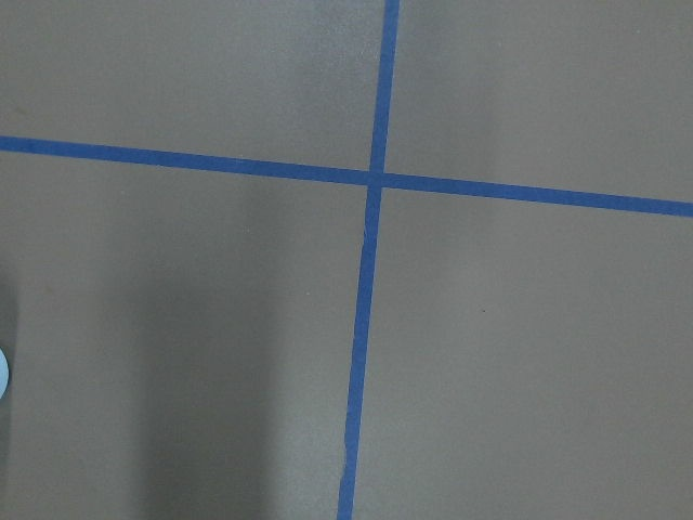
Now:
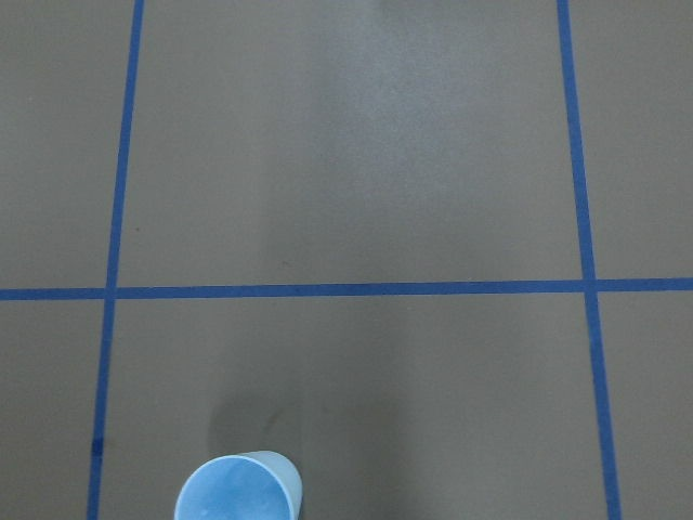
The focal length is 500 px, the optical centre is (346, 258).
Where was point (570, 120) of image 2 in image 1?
out of view
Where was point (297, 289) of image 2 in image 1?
[29, 144]
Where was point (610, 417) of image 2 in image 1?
[370, 325]
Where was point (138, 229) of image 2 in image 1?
out of view
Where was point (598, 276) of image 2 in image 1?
[386, 170]
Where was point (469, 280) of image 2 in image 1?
[240, 156]
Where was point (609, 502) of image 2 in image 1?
[352, 412]
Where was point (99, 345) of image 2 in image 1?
out of view
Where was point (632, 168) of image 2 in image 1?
[449, 48]
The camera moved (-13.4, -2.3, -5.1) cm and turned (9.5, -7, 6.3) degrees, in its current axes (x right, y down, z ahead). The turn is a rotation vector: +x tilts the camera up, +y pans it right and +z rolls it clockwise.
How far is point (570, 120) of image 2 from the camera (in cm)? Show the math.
Match in image 1: out of view, so can't triangulate
Estimated depth: about 42.6 cm
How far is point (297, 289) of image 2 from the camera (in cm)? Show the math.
Match in image 1: (29, 144)
Lens distortion: small
Corrected for the turn = (29, 144) rotated by (-9.5, 7, -6.3) degrees = (108, 262)
Parallax in x = 108 - 297 = -189 px
Pixels from centre = 108 - 346 = -238 px
Depth = (focal length * move right - pixels from centre * move ahead) / parallax = (500 * (-13.4) - (-238) * (-5.1)) / (-189) = (-6700 - 1213.8) / (-189) = -7913.8 / (-189) = 41.9 cm
